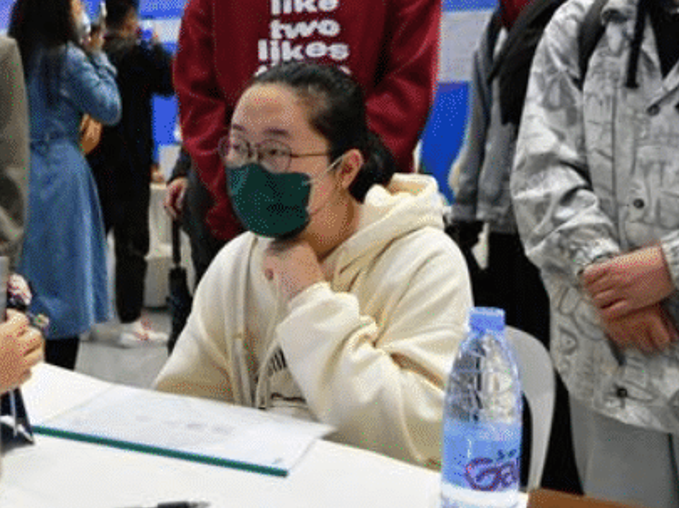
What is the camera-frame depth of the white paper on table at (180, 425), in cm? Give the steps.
Edge pixels: (34, 425), (327, 432)
Real size parallel to the image plane ~ 39.1 cm
Apparent size = sqrt((327 - 34)**2 + (432 - 425)**2) = 293 px
Focal length ~ 1020 px
Distance = focal length * real size / apparent size = 1020 * 39.1 / 293 = 136.1 cm
